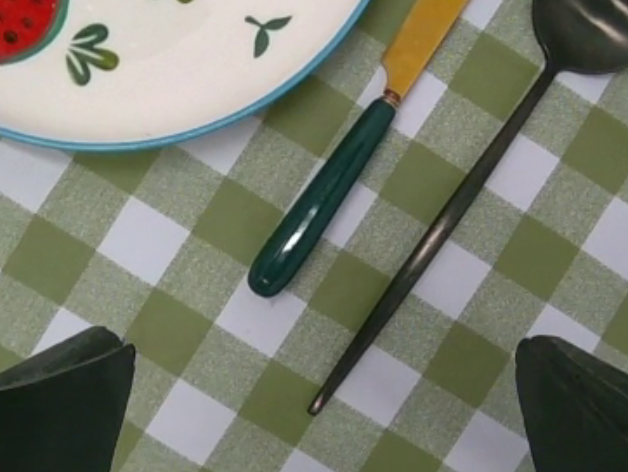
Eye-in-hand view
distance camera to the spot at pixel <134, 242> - 24.8 cm
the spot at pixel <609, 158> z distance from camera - 25.2 cm
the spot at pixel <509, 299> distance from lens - 25.1 cm
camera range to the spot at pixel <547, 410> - 12.7 cm
